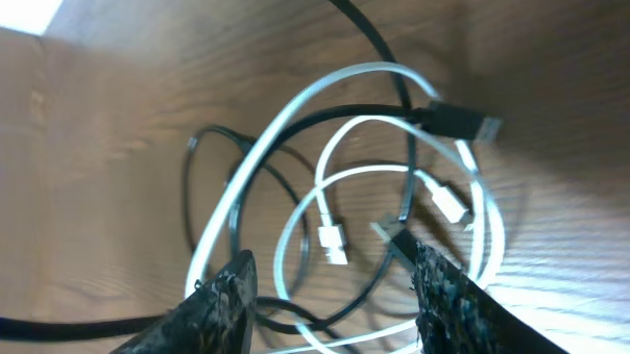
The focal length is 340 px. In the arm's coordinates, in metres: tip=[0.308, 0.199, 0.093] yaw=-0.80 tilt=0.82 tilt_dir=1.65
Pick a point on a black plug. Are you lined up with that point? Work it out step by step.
Black plug: at (464, 120)
Going straight down, the gripper lands at: (328, 289)
Offset right in the image ≈ 0.010 m
Offset up in the image ≈ 0.060 m
Image right, in the arm's axes = (cos(yaw), sin(yaw)) = (cos(-0.80), sin(-0.80)) = (0.697, -0.717)
Image up, in the arm's axes = (-sin(yaw), cos(yaw)) = (0.717, 0.697)
Move = offset right × image right + offset up × image up = 0.010 × (0.697, -0.717) + 0.060 × (0.717, 0.697) = (0.050, 0.035) m
Target = tip + move = (0.308, 0.199) + (0.050, 0.035) = (0.358, 0.234) m
Distance to move = √(0.050² + 0.035²) = 0.061 m
Lined up (within 0.02 m)? 0.061 ≥ 0.02, so no
